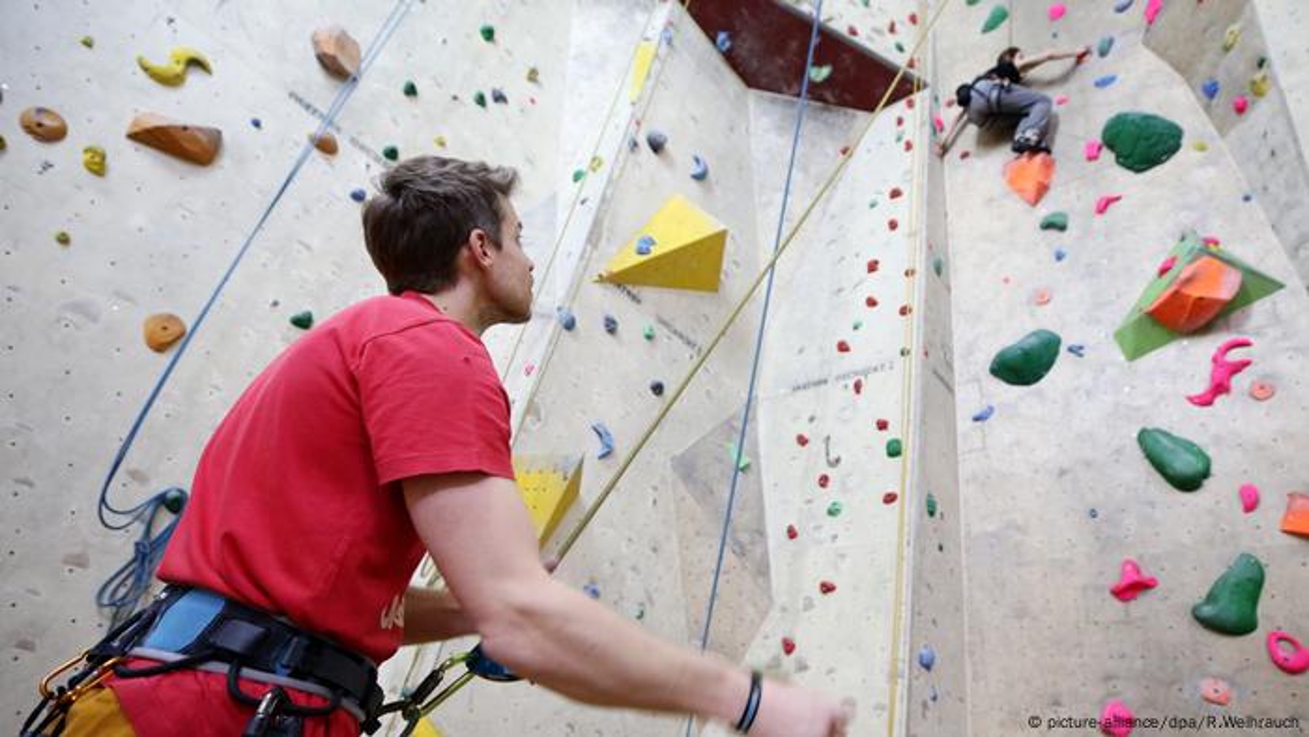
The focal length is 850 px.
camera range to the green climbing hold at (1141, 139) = 414 centimeters.
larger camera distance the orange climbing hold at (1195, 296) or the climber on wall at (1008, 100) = The climber on wall.
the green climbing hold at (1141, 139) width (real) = 39 centimeters.
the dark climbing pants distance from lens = 466 centimeters.
